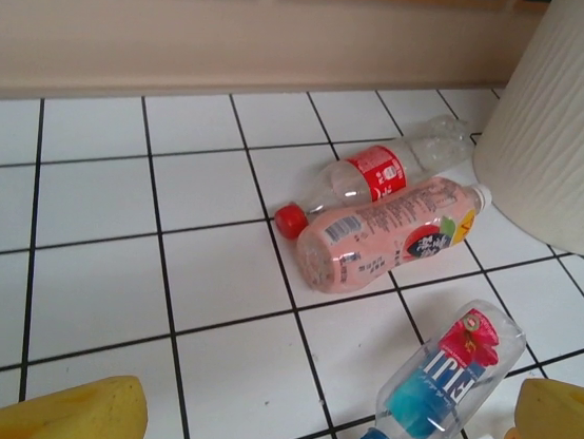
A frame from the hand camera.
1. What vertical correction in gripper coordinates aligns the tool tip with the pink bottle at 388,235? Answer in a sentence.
In the end effector's frame, the vertical correction needed to align with the pink bottle at 388,235 is 3.0 in down.
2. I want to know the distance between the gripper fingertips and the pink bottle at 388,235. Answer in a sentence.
The distance separating the pink bottle at 388,235 from the fingertips is 10.4 in.
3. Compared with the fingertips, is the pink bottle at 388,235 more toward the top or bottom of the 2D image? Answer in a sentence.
The pink bottle at 388,235 is nearer the top of the 2D image than the fingertips.
